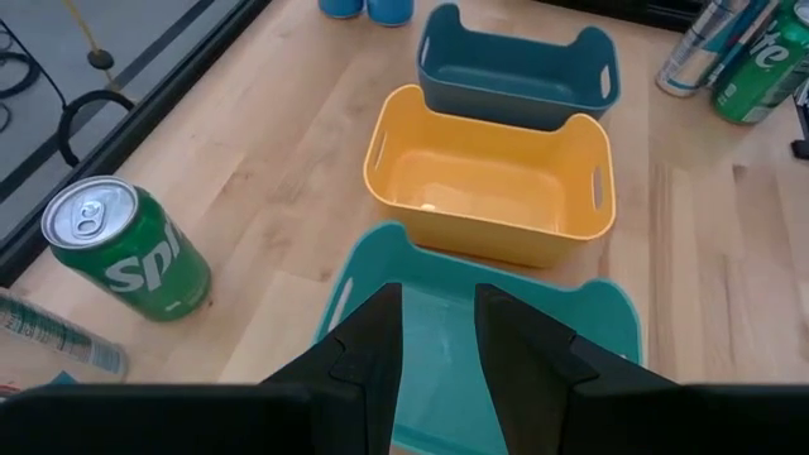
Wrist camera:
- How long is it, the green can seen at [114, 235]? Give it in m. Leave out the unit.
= 0.127
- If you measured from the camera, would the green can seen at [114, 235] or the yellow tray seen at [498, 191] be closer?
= green can
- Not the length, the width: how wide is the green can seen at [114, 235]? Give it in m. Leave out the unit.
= 0.065
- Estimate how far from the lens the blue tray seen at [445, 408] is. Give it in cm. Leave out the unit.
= 31.9
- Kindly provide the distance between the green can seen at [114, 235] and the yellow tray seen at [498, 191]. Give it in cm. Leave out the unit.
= 33.5
